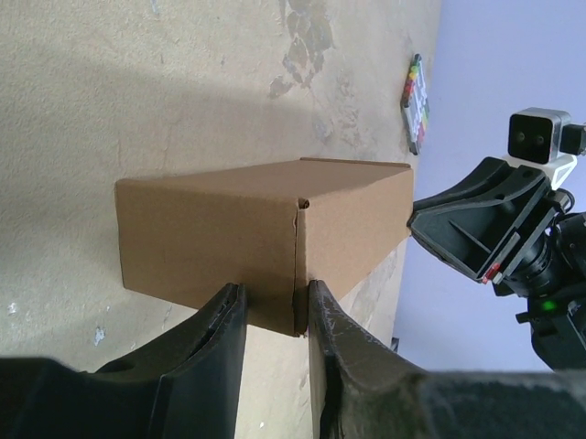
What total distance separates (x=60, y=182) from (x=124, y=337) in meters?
0.082

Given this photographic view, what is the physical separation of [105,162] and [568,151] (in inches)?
13.70

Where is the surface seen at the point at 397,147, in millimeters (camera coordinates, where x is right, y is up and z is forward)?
(162, 111, 607)

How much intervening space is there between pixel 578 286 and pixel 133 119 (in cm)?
38.8

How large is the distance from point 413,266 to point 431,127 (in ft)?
0.925

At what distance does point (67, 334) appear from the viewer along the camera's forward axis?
0.162m

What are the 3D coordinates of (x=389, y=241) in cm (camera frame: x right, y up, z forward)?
(5.8, -1.4, 23.7)

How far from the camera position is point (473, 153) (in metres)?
0.749

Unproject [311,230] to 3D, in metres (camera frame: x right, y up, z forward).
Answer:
(0.006, -0.004, 0.136)

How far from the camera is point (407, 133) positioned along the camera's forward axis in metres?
0.643

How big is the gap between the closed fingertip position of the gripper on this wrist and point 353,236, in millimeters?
48

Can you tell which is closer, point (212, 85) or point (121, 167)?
point (121, 167)

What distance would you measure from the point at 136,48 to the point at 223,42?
62mm

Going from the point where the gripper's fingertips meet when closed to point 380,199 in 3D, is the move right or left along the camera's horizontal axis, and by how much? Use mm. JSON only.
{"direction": "right", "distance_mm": 53}

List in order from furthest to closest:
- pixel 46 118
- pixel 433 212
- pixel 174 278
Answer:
pixel 433 212 > pixel 174 278 > pixel 46 118

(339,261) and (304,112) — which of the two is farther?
(304,112)

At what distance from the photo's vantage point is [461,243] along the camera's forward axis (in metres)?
0.309

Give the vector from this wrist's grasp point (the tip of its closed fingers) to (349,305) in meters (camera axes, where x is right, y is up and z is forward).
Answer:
(0.080, -0.086, 0.361)

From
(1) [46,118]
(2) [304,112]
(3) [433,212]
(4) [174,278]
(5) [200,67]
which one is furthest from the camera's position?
(2) [304,112]

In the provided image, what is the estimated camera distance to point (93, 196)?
0.163m

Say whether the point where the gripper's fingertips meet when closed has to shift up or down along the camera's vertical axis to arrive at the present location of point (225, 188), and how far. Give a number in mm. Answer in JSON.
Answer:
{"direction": "up", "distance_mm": 38}

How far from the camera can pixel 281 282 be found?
140 millimetres

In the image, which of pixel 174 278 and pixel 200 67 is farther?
pixel 200 67

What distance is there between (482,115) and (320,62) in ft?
1.753

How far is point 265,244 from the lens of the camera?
0.140 metres

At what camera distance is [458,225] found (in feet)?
0.995

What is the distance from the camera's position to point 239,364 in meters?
0.072
